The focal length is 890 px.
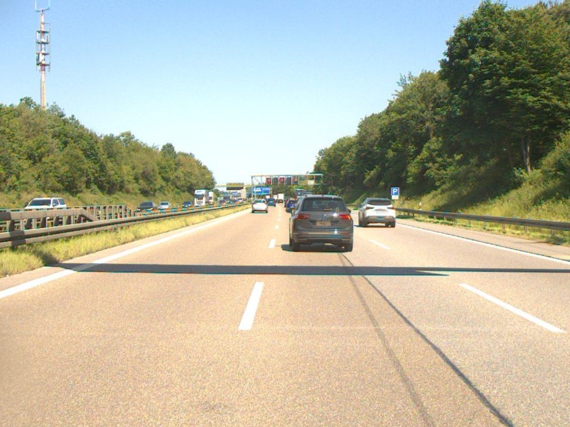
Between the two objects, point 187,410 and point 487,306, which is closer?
point 187,410

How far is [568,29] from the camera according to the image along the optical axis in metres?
67.0

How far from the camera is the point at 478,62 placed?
68.6 meters

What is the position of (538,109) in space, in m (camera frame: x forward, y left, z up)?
(65.25, -18.65, 7.30)

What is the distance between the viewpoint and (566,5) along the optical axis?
70380 millimetres

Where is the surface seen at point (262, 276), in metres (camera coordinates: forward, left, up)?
(17.54, 0.45, -1.19)

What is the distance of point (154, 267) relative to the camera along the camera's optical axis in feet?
64.1

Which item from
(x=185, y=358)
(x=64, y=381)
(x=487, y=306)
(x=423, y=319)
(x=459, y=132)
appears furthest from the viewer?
(x=459, y=132)

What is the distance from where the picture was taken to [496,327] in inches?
423

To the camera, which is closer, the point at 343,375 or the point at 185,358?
the point at 343,375

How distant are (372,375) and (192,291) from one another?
722 centimetres

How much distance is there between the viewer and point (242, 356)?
8644 mm

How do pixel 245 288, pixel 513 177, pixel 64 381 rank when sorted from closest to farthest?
pixel 64 381 → pixel 245 288 → pixel 513 177

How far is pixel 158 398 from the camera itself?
692 cm

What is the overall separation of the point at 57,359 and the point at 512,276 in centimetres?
1187

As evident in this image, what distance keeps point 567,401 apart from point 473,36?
6529 cm

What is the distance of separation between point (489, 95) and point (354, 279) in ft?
181

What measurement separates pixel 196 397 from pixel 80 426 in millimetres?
1155

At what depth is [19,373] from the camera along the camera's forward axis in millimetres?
7807

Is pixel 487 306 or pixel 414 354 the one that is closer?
pixel 414 354

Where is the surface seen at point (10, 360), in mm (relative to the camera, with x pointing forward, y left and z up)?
(8360, 2572, -1315)

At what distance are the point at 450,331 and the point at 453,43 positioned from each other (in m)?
65.4

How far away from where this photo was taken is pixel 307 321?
439 inches
